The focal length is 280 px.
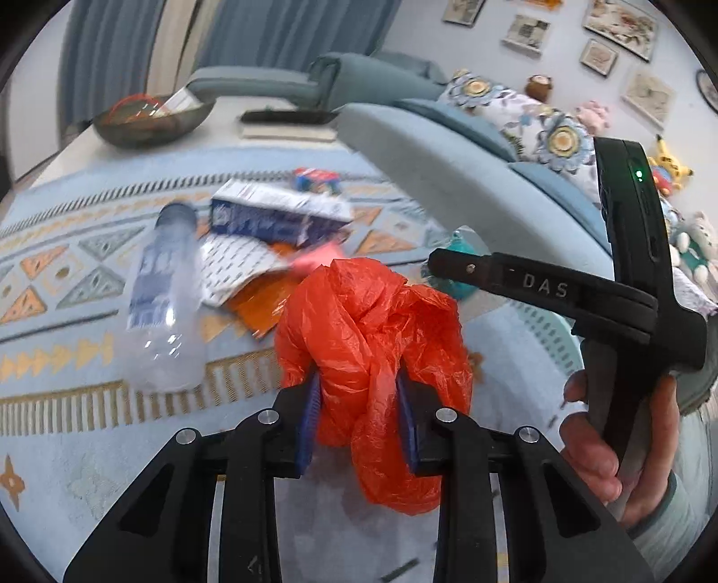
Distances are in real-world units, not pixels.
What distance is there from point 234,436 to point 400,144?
38.42 inches

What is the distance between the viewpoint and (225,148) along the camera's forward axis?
37.3 cm

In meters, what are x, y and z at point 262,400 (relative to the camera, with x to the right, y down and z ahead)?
(-0.059, 0.063, 0.153)

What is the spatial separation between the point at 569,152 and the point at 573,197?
10.81 inches

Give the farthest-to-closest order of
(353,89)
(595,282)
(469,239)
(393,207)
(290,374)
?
(353,89) > (393,207) > (469,239) > (290,374) > (595,282)

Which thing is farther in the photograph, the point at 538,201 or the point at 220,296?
the point at 538,201

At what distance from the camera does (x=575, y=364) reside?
40.4 cm

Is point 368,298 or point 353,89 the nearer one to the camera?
point 368,298

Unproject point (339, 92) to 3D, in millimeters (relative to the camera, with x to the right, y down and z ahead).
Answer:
(-94, -986, 1068)

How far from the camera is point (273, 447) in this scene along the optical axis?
0.066 metres

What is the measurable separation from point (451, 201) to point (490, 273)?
71.6 centimetres

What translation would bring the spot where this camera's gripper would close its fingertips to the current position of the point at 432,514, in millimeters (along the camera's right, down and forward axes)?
(47, 105, 1)

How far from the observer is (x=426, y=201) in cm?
81.8

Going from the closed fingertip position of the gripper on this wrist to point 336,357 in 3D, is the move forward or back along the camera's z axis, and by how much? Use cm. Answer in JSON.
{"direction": "back", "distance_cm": 2.7}

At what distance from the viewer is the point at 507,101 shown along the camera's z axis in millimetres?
939

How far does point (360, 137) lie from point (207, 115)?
0.757 meters

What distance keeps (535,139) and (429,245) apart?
43.86 inches

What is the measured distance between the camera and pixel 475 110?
105.7 cm

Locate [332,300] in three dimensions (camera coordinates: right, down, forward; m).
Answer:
(-0.011, 0.002, 0.117)

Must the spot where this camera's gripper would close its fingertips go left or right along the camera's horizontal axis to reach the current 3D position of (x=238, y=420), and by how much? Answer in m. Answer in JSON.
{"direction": "left", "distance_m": 0.070}

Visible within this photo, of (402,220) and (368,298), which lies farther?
(402,220)

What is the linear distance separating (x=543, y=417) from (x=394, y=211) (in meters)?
0.316

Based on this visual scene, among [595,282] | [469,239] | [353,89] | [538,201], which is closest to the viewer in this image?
[595,282]

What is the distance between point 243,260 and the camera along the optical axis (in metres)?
0.196

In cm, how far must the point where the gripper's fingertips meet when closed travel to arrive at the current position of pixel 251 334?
8.9

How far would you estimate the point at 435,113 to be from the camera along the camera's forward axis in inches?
40.94

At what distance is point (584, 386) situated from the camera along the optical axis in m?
0.105
